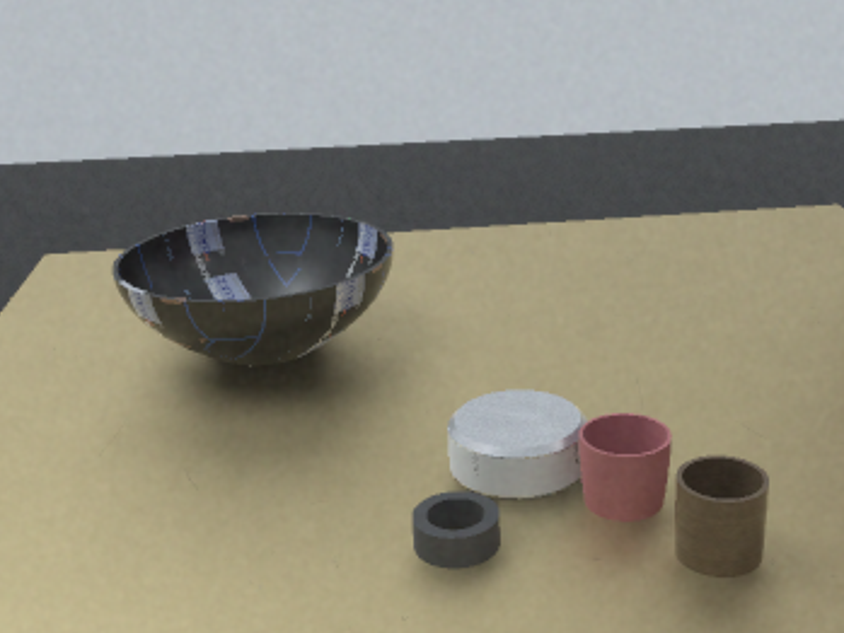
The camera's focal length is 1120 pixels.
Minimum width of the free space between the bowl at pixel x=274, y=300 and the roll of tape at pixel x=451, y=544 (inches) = 8.0
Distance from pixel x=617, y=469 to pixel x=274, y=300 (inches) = 11.0
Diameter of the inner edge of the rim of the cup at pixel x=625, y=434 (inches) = 1.9
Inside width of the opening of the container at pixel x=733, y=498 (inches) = 1.7
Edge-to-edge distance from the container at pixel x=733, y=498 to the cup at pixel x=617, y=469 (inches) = 0.8
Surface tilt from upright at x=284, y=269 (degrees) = 43
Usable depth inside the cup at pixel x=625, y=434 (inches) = 1.6
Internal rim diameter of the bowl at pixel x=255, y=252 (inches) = 7.9
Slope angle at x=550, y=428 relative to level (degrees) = 1
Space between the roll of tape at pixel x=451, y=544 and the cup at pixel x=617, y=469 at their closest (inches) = 2.2
